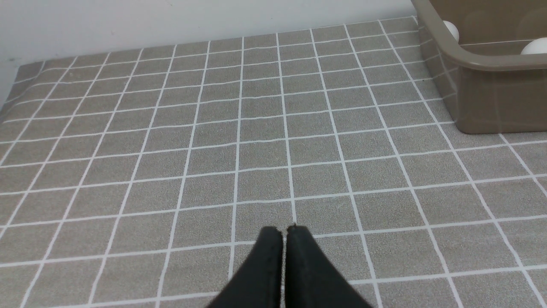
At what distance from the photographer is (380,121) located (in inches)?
15.10

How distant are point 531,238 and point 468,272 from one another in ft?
0.188

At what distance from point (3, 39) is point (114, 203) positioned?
0.384 meters

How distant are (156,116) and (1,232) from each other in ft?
0.580

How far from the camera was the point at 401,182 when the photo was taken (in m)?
0.320

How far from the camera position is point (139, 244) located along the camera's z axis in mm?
294

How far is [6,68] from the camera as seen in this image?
536mm

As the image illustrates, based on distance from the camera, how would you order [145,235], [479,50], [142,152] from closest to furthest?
[145,235], [142,152], [479,50]

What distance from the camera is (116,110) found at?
1.432 ft

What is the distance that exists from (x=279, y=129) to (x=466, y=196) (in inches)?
7.00

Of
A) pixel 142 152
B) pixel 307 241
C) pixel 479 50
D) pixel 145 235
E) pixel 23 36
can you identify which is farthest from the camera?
pixel 23 36

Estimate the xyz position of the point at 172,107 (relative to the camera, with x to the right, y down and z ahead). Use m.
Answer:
(-0.115, -0.057, 0.432)

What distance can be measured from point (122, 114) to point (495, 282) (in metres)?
0.380

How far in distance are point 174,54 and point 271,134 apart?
0.230 metres

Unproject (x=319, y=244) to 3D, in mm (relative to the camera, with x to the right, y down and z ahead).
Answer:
(32, 62, 281)

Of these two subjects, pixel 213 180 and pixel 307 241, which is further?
pixel 213 180

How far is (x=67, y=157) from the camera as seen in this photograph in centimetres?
38.0

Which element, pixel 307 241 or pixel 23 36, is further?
pixel 23 36

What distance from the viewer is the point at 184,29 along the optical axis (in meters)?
0.560

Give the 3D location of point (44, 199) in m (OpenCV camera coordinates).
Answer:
(-0.201, 0.036, 0.338)

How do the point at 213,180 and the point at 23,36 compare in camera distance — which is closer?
the point at 213,180

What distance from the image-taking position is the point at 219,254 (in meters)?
0.282

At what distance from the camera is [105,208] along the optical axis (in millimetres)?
325
